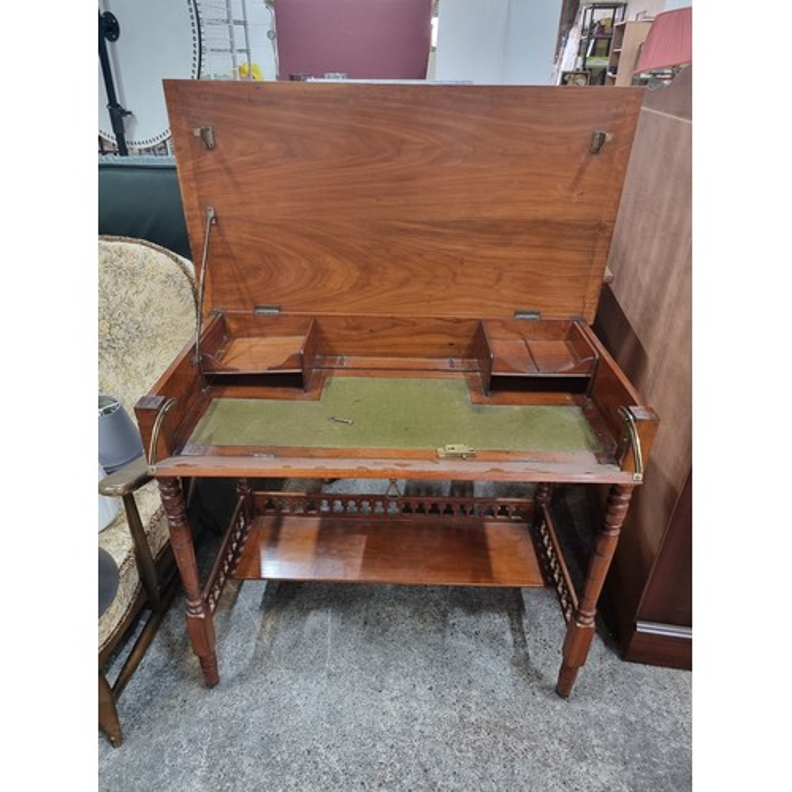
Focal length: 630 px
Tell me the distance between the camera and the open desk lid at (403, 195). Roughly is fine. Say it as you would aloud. One hundred twenty-four centimetres.
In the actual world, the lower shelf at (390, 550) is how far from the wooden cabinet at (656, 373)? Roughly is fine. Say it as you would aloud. Seventy-four centimetres.
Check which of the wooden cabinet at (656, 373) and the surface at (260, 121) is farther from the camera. The wooden cabinet at (656, 373).
